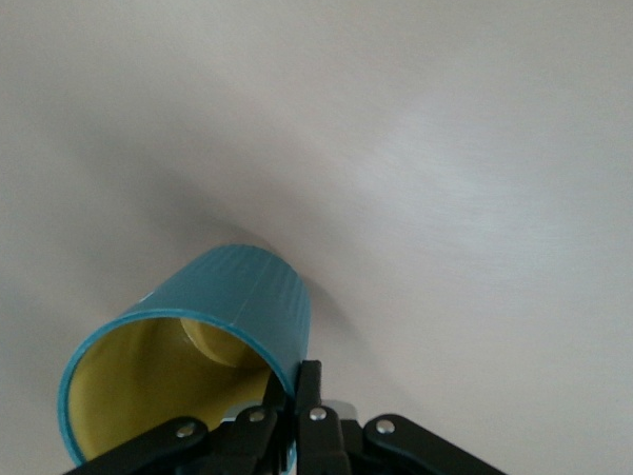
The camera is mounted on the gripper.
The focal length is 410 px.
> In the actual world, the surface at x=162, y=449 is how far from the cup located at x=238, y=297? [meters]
Close to 0.057 m.
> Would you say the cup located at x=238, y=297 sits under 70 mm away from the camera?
no
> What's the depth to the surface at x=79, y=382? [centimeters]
It's roughly 13.6 cm from the lens.
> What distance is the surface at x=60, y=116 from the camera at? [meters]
Close to 0.251 m.
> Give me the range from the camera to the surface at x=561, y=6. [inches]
Its depth is about 8.8 in.
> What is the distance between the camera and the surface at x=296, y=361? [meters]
0.149 m.
